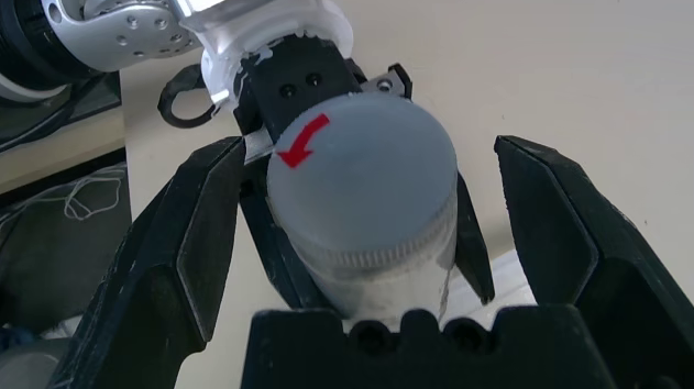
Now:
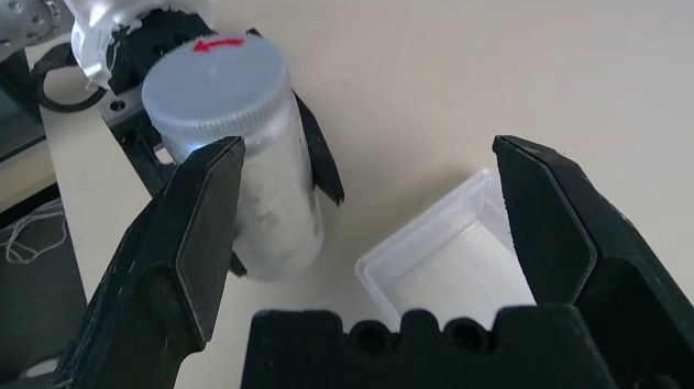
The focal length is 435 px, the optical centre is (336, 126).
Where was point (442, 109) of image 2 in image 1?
hidden
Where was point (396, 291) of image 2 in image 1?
hidden
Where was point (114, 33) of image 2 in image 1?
[243, 61]
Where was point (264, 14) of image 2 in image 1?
[359, 35]
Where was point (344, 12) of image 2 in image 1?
[443, 46]
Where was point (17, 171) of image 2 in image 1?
[86, 133]
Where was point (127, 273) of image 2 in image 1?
on the gripper
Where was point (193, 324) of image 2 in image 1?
on the gripper
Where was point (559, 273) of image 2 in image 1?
on the gripper
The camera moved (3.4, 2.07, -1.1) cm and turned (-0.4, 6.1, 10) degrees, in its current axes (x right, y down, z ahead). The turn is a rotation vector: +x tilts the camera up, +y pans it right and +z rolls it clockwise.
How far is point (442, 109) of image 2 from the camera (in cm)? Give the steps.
Same point in image 1: hidden, so can't triangulate
Estimated depth ≈ 31.5 cm
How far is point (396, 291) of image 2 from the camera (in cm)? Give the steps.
Same point in image 1: hidden, so can't triangulate
Estimated depth ≈ 23.2 cm
